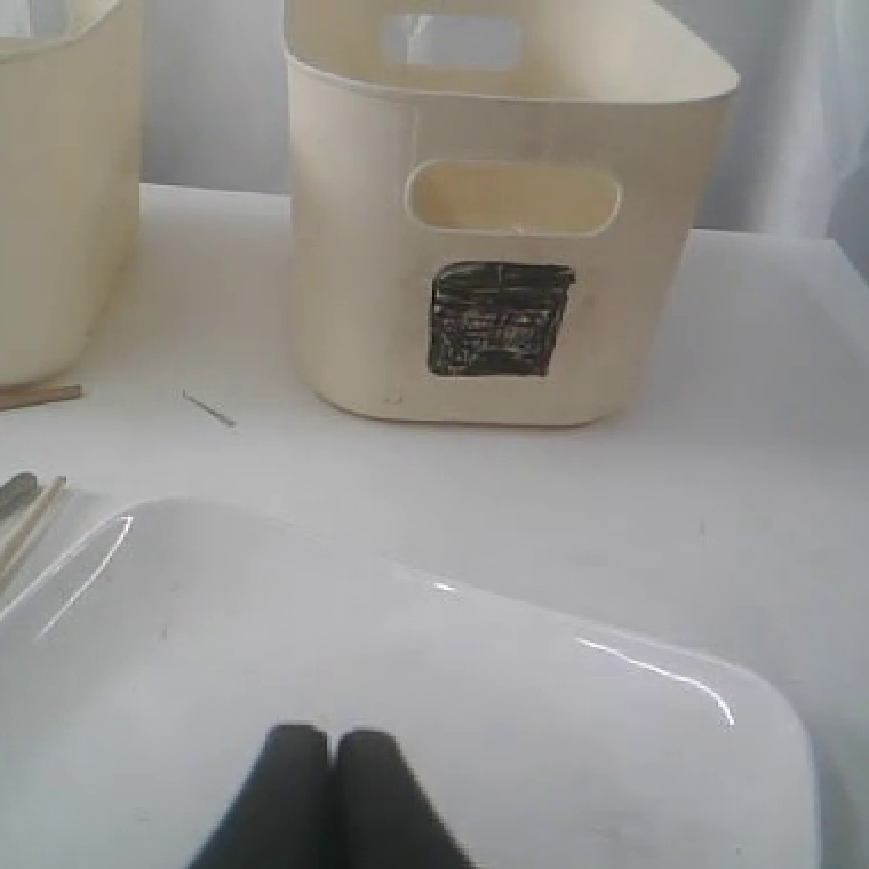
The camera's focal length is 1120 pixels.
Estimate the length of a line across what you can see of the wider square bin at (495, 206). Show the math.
Physical size: about 16.2 cm
Edge pixels: (293, 212), (694, 212)
Size in the image = 694 - 293 = 401 px
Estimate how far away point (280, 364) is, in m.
0.55
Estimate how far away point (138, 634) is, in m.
0.38
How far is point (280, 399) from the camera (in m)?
0.52
